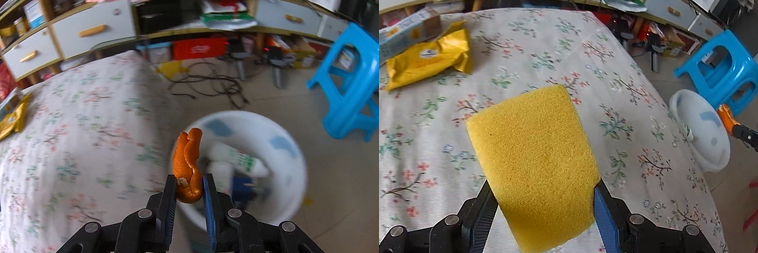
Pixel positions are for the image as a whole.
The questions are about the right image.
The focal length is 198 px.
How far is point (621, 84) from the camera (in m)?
0.274
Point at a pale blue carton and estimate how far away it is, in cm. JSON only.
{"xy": [400, 39], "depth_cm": 19.3}
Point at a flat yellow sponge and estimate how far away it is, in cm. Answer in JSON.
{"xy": [534, 167], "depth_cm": 9.5}
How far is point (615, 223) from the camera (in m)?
0.071
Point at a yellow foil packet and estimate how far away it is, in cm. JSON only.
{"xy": [429, 59], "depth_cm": 21.0}
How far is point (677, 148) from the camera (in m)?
0.238
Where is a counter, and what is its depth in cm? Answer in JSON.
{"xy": [391, 155], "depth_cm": 15.2}
